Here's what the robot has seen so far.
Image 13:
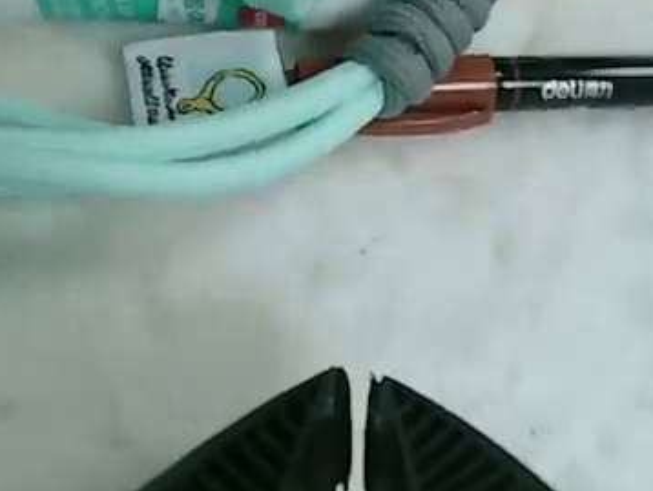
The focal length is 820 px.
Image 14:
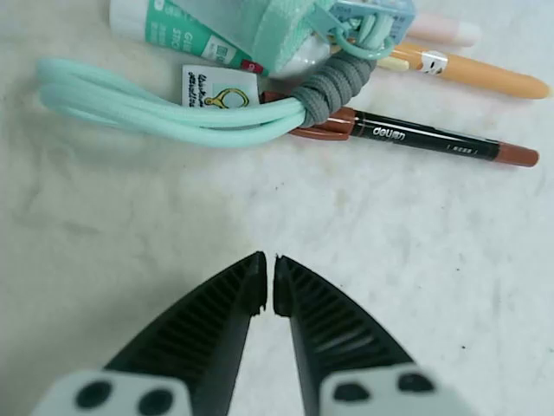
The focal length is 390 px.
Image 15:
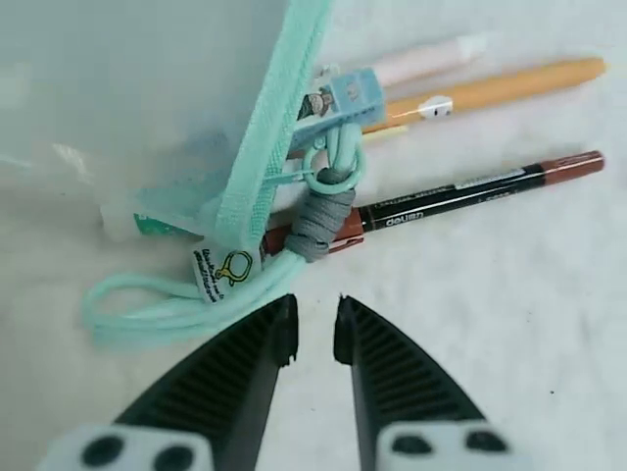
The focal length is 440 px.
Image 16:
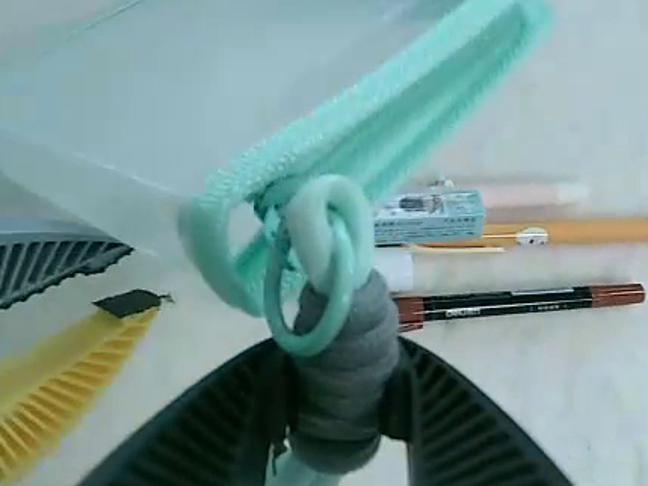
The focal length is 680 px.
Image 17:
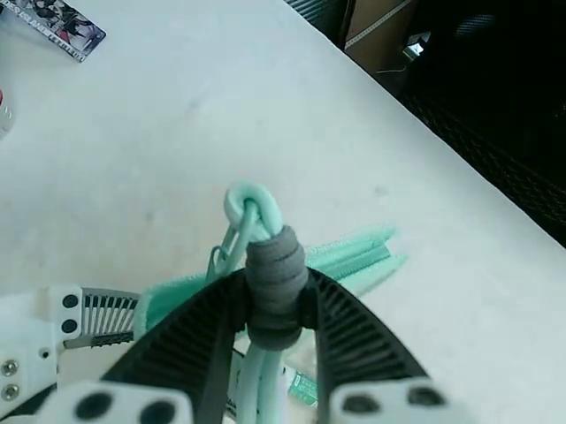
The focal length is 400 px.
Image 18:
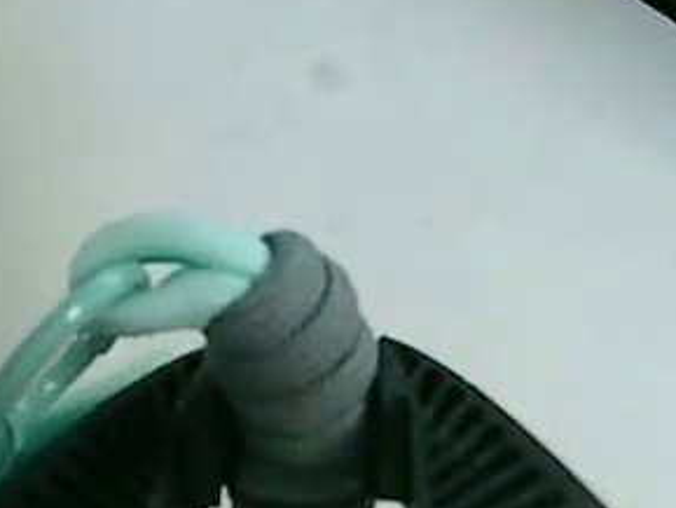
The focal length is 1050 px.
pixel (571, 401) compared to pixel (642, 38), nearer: pixel (571, 401)
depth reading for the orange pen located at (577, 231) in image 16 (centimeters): 28.7
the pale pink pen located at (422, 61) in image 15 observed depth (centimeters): 17.7
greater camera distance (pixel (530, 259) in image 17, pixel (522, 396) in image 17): pixel (530, 259) in image 17
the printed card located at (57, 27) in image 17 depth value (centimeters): 40.1
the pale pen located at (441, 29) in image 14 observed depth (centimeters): 17.5
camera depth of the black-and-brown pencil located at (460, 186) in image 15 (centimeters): 17.5
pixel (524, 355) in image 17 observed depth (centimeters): 37.1
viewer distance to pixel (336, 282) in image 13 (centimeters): 14.6
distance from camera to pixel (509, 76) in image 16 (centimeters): 30.7
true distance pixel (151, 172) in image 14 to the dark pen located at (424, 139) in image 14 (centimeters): 10.8
